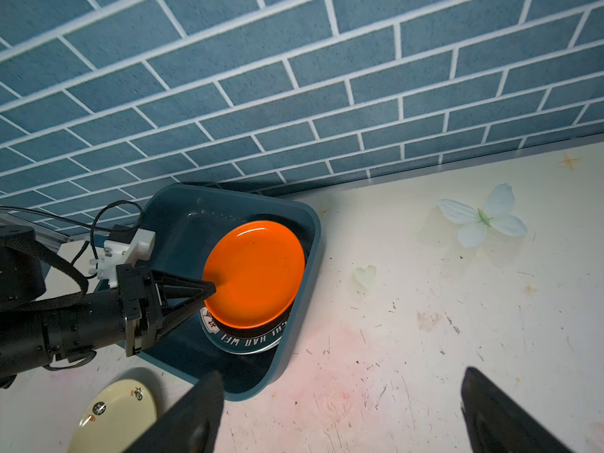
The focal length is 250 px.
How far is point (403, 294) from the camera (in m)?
0.358
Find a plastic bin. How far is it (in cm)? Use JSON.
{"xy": [191, 214], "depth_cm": 50.1}
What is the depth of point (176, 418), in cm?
7.2
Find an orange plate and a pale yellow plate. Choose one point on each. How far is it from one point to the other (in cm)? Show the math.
Orange plate: pixel (254, 263), depth: about 38.8 cm
Pale yellow plate: pixel (111, 427), depth: about 38.5 cm
Gap across the image: about 31.8 cm
Depth gap = 38.8 - 38.5 = 0.3 cm
Distance = sqrt(gap across the image^2 + depth gap^2) = sqrt(31.8^2 + 0.3^2) = 31.8 cm
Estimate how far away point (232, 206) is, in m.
0.447
